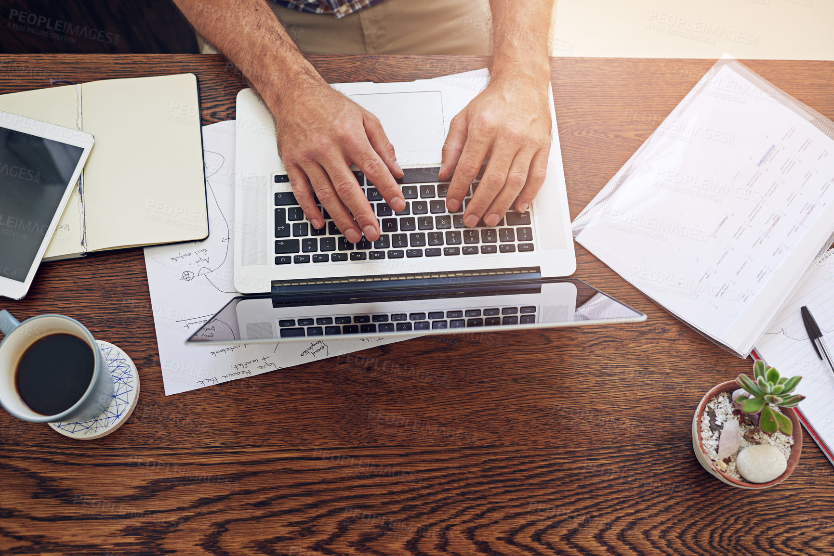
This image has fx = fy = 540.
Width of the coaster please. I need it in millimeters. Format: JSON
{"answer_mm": 89}
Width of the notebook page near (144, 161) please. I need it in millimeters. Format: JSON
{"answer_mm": 123}
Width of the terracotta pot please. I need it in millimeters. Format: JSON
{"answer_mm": 104}
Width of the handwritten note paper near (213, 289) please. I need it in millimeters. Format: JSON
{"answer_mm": 249}
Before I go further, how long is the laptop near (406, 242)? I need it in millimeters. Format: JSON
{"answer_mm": 426}
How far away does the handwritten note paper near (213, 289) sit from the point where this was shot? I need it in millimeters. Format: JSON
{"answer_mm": 556}
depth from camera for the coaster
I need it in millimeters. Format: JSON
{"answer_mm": 517}
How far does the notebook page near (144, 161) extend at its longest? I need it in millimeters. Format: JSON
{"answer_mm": 178}
